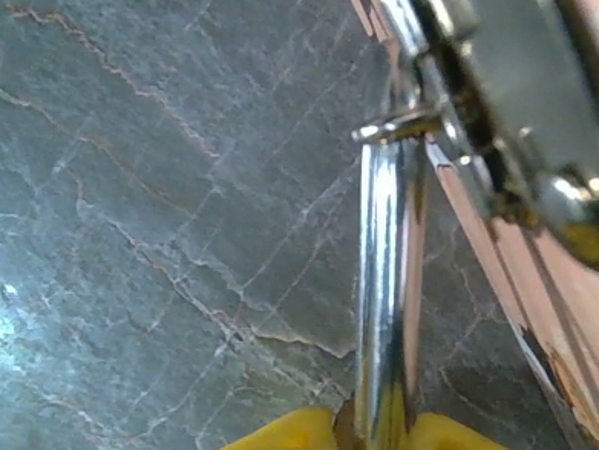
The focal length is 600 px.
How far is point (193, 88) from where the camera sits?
106 mm

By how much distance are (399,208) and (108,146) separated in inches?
2.45

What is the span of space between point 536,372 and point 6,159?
10.0 centimetres

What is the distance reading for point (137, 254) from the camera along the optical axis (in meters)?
0.109

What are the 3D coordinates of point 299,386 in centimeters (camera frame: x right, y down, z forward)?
(0.0, 2.9, 10.9)

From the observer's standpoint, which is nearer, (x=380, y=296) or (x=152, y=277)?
(x=380, y=296)

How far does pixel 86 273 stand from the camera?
11.0cm

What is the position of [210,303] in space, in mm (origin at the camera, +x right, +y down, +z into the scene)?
(-15, 14, 109)

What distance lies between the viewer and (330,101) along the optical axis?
104mm

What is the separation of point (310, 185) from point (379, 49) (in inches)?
1.03

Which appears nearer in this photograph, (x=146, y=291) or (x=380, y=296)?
(x=380, y=296)

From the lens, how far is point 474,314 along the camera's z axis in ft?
0.345

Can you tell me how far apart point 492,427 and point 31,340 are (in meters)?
0.084

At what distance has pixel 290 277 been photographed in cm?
10.7

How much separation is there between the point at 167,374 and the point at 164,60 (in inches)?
2.17

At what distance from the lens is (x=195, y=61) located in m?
0.106

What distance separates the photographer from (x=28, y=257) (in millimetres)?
111

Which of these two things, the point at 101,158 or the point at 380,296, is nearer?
the point at 380,296

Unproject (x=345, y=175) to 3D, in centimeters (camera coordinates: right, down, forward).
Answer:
(0.8, -0.9, 10.5)

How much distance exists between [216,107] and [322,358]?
1.89 inches

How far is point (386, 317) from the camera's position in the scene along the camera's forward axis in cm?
6.7
